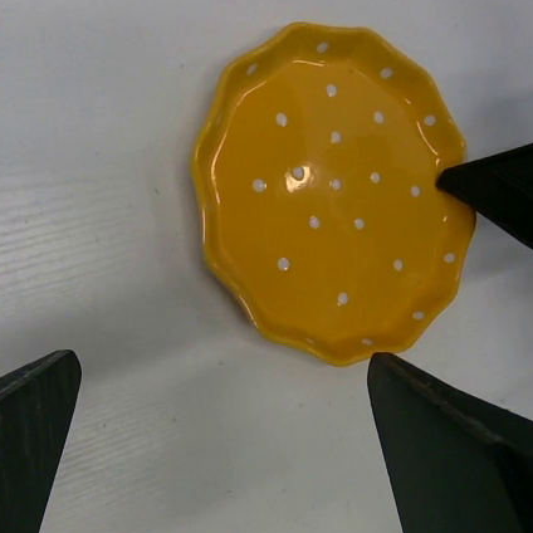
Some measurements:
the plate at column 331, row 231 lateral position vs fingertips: Right by 2.3 in
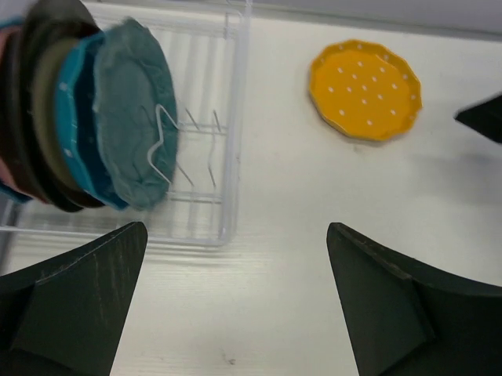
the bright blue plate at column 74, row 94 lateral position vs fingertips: Left by 5.4 in
